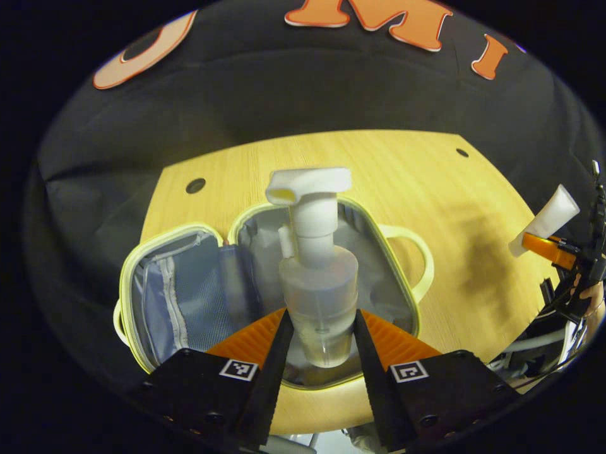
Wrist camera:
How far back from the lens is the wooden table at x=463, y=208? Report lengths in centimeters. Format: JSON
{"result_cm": 40.2}

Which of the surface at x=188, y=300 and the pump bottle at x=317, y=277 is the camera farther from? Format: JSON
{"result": "surface at x=188, y=300"}

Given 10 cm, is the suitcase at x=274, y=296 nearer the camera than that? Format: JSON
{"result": false}

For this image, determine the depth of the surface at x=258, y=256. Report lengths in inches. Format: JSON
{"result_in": 13.6}

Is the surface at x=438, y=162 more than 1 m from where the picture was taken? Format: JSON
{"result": false}

